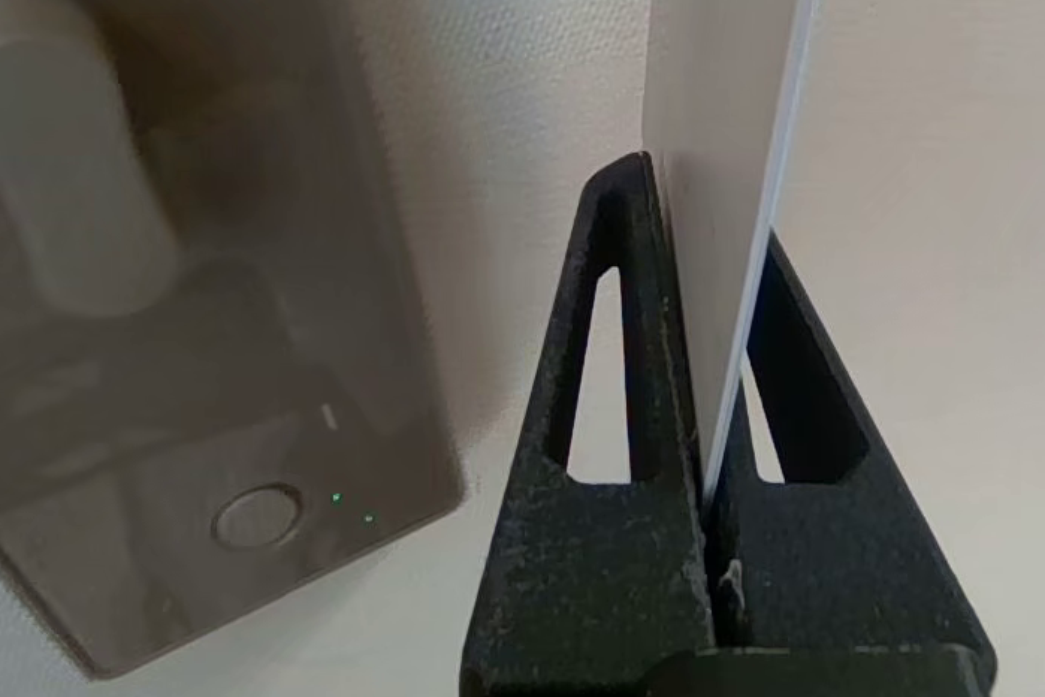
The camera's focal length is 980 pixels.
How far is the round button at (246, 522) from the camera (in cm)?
15.2
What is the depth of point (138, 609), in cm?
15.9
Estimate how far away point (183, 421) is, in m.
0.144
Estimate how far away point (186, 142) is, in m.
0.121
